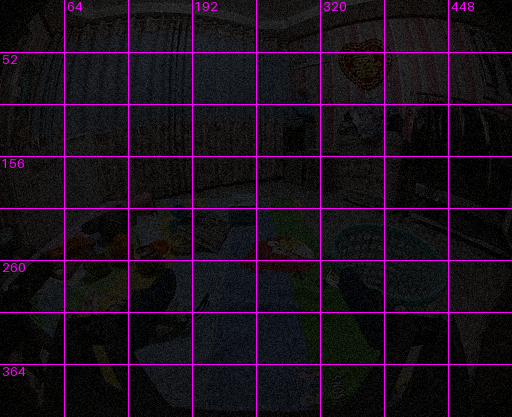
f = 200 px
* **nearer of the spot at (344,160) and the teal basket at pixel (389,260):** The teal basket at pixel (389,260).
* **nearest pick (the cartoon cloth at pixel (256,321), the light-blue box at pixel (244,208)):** The cartoon cloth.
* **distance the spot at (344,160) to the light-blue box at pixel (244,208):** 2.000 meters.
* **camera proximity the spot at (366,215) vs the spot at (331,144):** The spot at (366,215).
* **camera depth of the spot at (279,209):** 0.558 meters.
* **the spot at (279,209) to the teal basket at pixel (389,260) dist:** 0.331 meters.
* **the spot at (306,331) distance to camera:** 0.181 meters.
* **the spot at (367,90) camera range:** 1.933 meters.
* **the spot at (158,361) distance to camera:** 0.133 meters.
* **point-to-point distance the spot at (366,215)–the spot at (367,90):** 1.658 meters.
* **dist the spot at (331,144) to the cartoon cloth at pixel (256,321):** 2.921 meters.
